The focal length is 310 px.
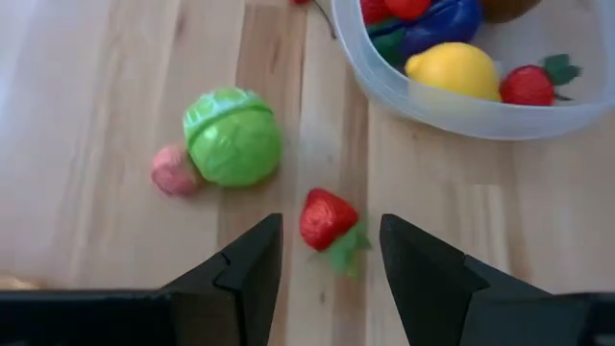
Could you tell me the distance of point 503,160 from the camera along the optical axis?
19.8 cm

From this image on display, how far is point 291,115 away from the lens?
192mm

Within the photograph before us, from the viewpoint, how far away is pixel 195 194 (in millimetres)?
176

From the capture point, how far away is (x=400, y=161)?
191 millimetres

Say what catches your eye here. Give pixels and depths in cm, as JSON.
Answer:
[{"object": "red strawberry", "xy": [327, 220], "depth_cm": 15.1}, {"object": "green cabbage", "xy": [233, 136], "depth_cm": 14.5}]

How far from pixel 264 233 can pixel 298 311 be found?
0.099 m

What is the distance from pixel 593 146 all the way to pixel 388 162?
143mm

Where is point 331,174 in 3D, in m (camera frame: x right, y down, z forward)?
(0.013, -0.001, 0.186)

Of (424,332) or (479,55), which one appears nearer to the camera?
(424,332)

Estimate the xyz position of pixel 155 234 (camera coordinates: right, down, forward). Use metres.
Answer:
(-0.085, 0.032, 0.169)

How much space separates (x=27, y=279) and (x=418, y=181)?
22.0 centimetres

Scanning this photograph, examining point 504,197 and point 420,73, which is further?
point 504,197

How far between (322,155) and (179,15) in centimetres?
13.1

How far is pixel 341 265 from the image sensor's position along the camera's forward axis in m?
0.149

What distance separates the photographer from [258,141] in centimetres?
15.0

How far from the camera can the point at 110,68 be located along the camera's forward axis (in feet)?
0.621

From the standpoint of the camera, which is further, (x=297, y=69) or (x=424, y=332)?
(x=297, y=69)

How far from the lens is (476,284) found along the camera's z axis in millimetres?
61
